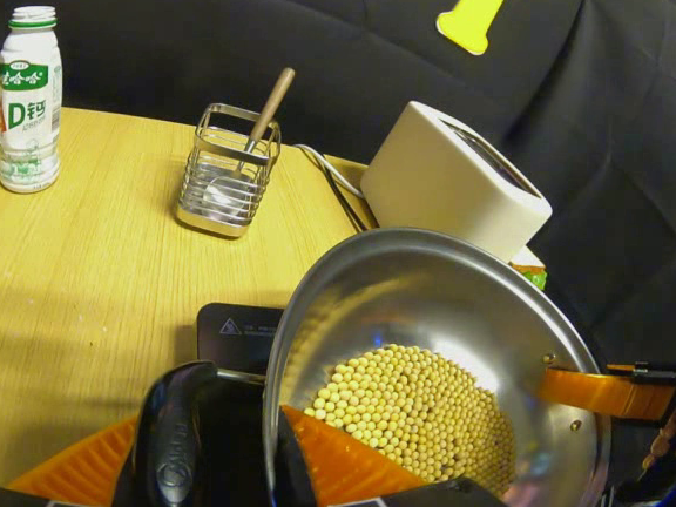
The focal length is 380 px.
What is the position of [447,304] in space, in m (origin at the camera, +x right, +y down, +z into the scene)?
(0.088, 0.044, 0.283)

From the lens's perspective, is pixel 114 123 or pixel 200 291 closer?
pixel 200 291

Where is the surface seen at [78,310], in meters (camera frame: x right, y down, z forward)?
(-0.183, 0.050, 0.220)

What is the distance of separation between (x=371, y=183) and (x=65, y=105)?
1.644 ft

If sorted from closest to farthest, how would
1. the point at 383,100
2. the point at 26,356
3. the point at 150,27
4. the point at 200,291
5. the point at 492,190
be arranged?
the point at 26,356
the point at 200,291
the point at 492,190
the point at 150,27
the point at 383,100

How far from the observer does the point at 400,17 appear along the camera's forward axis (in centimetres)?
56.0

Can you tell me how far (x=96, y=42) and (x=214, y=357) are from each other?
0.54m

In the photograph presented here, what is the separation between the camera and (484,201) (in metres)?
0.34

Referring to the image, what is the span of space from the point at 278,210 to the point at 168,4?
0.39m

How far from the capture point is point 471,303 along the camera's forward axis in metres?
0.28

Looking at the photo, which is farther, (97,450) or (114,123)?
(114,123)

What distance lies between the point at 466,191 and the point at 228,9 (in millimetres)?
452

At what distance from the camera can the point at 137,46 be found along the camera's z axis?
426mm

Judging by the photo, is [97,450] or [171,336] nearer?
[97,450]

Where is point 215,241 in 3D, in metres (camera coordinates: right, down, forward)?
(-0.115, -0.013, 0.341)

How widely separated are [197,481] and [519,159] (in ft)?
3.46

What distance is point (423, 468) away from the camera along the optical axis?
202 millimetres

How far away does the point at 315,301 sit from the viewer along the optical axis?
0.608 feet

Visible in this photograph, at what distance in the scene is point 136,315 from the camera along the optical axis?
0.797ft

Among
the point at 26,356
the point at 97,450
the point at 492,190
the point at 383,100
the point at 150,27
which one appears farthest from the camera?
the point at 383,100

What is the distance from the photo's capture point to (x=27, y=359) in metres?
0.17

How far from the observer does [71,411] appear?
0.17 m

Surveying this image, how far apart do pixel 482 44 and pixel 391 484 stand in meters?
0.87
